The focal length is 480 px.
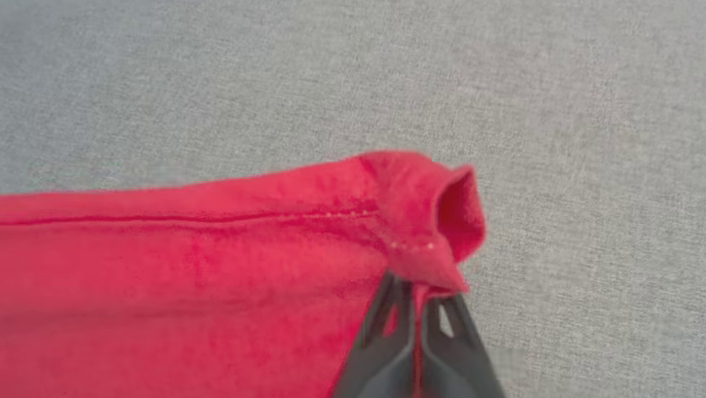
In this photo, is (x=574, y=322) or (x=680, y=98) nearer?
(x=574, y=322)

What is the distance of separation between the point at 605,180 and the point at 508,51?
0.300ft

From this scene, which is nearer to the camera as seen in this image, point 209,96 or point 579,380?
point 579,380

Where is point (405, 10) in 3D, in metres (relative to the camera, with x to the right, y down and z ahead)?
(0.032, -0.111, 0.287)

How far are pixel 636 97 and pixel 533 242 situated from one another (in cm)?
10.0

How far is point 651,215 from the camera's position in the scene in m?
0.206

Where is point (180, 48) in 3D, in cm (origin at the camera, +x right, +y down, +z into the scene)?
(-10.0, -8.8, 29.4)

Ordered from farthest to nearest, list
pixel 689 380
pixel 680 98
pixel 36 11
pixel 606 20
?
pixel 36 11 → pixel 606 20 → pixel 680 98 → pixel 689 380

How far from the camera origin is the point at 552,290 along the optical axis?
198 mm

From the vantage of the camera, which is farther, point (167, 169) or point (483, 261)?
point (167, 169)

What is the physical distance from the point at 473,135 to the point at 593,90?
0.070m

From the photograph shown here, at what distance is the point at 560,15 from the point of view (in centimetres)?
27.0

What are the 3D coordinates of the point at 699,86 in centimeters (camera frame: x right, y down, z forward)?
(17.9, -5.9, 23.3)

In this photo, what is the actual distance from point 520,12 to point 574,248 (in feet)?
0.484

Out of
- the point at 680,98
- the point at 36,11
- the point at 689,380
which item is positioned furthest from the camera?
the point at 36,11

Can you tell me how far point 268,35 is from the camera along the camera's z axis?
29.0cm

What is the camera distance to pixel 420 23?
0.279m

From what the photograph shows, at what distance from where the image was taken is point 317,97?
26.2cm

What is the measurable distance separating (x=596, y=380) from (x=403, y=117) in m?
0.152

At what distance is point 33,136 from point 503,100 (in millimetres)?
258

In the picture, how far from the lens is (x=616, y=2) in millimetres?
272

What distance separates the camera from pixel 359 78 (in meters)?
0.264

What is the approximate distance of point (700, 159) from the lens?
0.702 feet
